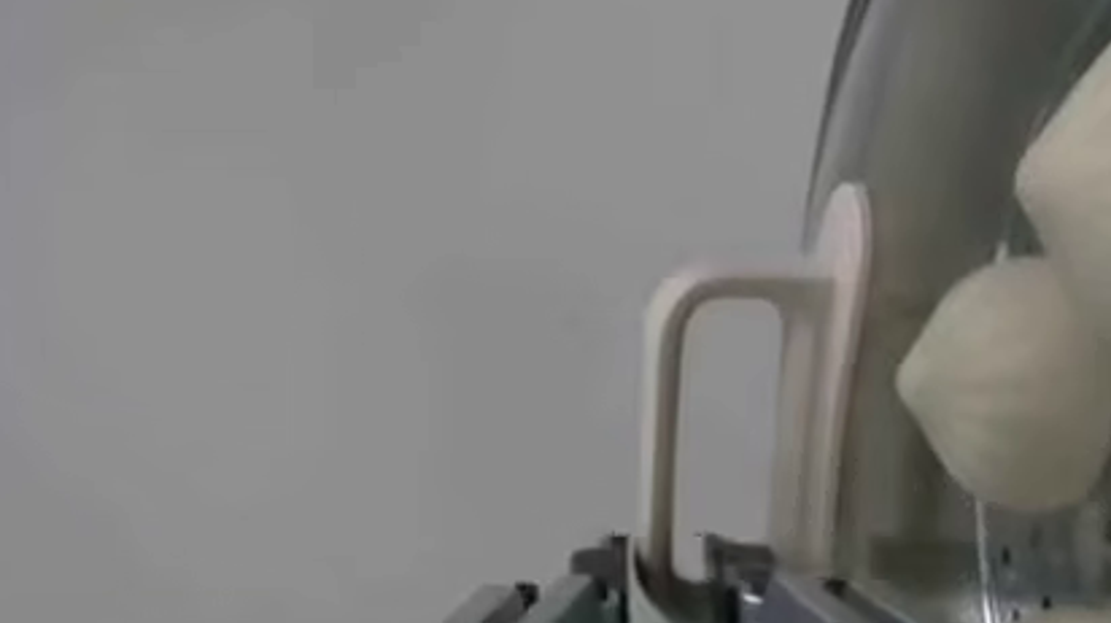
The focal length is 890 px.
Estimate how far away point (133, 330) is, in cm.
54.8
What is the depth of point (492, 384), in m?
0.560
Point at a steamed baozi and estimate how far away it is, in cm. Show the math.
Position in the image: (1007, 376)
Opposite edges: (944, 300), (1091, 487)
Size in pixels = √((1091 − 944)² + (487 − 300)²) = 238 px
True size ≈ 7.5 cm
Distance = focal length × true size ÷ size in pixels = 890 × 7.5 ÷ 238 = 28.0 cm
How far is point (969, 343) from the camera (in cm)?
26.7
